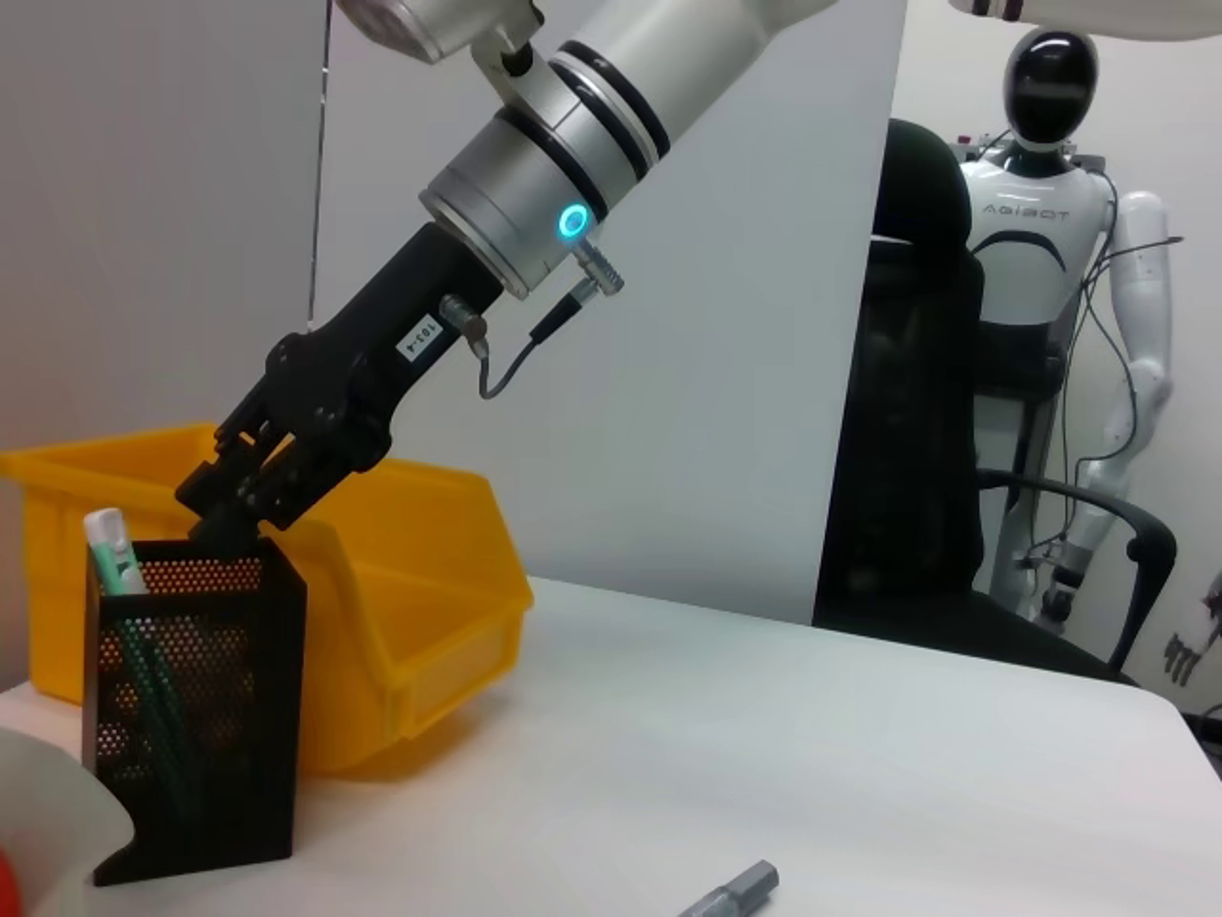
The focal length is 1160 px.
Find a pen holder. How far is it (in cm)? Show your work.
Position in the image: (193, 663)
Edges: (188, 872), (197, 549)
Apparent size = sqrt((197 - 188)^2 + (872 - 549)^2) = 323 px
Real size: about 12.5 cm
Depth = focal length * real size / apparent size = 1160 * 12.5 / 323 = 44.9 cm
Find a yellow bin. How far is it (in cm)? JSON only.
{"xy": [405, 554], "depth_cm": 61.8}
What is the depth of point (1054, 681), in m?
0.755
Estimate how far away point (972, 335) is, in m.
1.991
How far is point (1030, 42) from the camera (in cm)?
213.6
